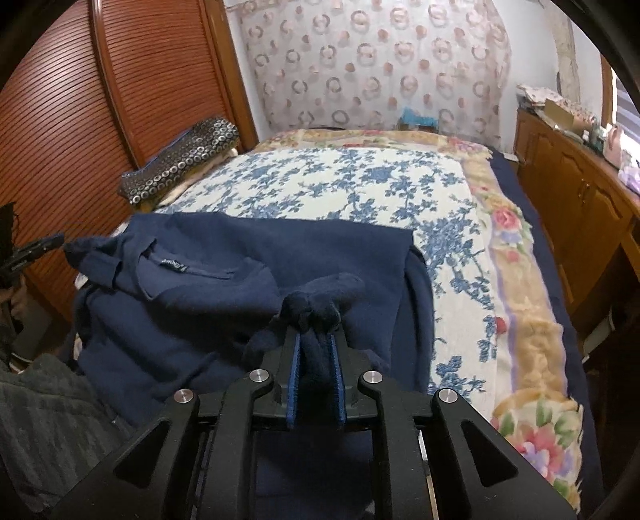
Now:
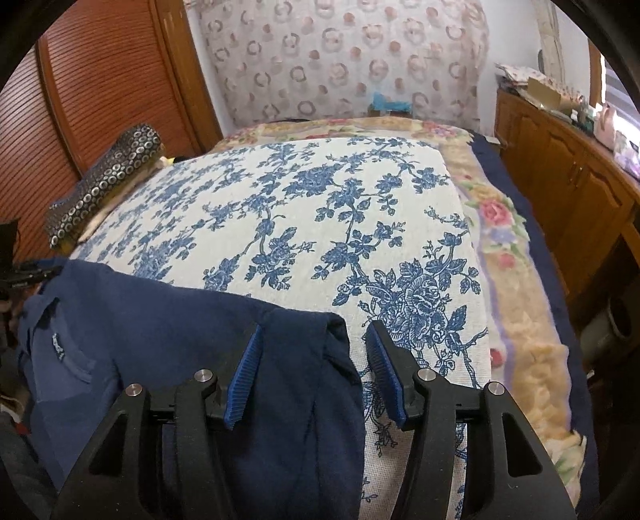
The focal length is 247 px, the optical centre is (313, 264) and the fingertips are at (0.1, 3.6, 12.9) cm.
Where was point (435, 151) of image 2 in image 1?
[458, 164]
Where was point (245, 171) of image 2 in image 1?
[325, 165]
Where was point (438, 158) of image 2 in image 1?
[460, 171]
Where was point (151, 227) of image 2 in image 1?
[251, 194]
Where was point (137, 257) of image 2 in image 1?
[246, 211]
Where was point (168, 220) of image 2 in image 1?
[268, 191]
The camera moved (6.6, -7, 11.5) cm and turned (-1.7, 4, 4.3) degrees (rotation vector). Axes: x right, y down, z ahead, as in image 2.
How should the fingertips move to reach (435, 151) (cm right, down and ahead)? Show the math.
In image 1: (458, 164)
Lens distortion: too large to triangulate
Depth by eye ≈ 25.7 cm
Right of the camera ≈ 15.3 cm
Down from the camera ≈ -14.2 cm
Offset = (right, down, depth) - fingertips = (15.3, -14.2, 25.7) - (0.1, 3.6, 12.9) = (15.2, -17.8, 12.8) cm
Between the fingers? no
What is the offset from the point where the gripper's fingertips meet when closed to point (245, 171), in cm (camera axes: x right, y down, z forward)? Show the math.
In image 1: (325, 165)
Lens distortion: too large to triangulate
Depth by eye ≈ 29.7 cm
Right of the camera ≈ -8.7 cm
Down from the camera ≈ -12.1 cm
Offset = (right, down, depth) - fingertips = (-8.7, -12.1, 29.7) - (0.1, 3.6, 12.9) = (-8.8, -15.7, 16.8) cm
Between the fingers? no
